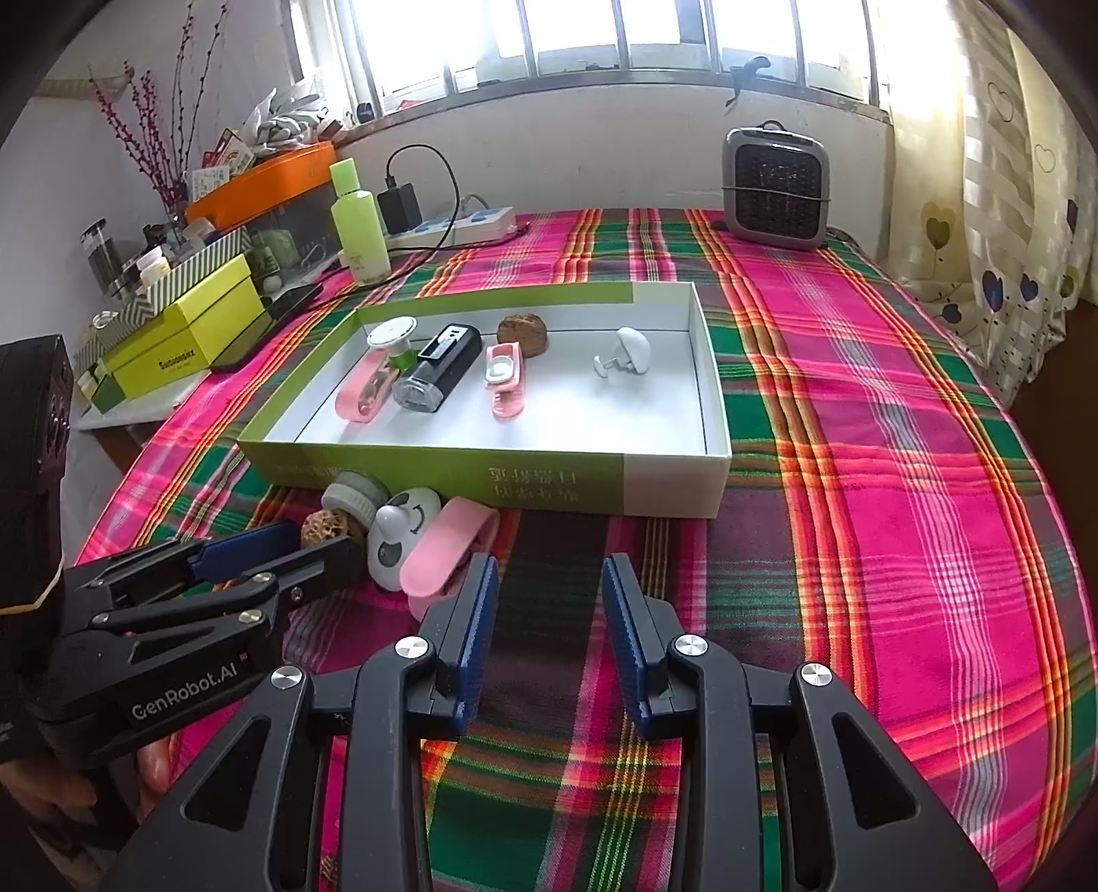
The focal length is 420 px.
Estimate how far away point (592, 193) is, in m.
0.57
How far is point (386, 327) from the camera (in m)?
0.25
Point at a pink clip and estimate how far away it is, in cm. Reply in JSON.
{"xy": [505, 379], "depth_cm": 20.6}
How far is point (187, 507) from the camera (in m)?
0.22
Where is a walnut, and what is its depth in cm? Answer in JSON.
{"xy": [528, 329], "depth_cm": 24.1}
